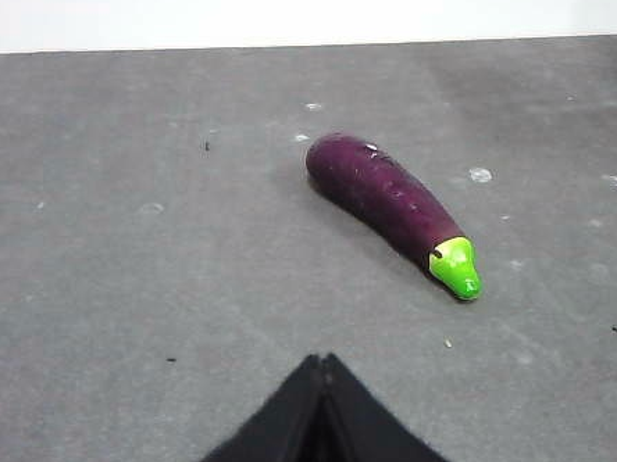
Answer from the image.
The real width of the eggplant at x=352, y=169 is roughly four centimetres.
